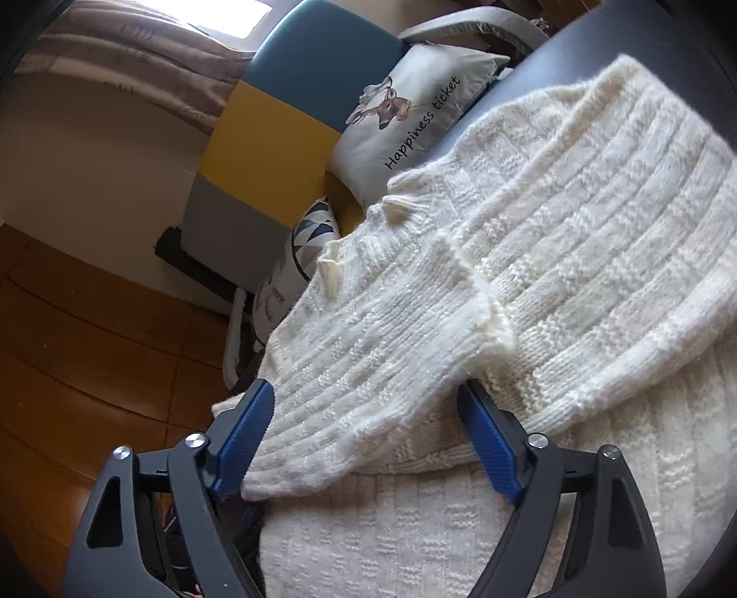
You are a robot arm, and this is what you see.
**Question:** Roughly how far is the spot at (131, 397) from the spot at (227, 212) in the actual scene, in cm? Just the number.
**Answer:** 96.4

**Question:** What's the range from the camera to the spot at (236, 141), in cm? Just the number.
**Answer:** 74.1

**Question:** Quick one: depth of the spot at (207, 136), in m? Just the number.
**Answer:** 0.878

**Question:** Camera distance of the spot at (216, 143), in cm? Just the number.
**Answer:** 74.6

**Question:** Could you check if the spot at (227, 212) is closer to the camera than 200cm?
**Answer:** Yes

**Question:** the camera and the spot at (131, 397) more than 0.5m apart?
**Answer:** Yes

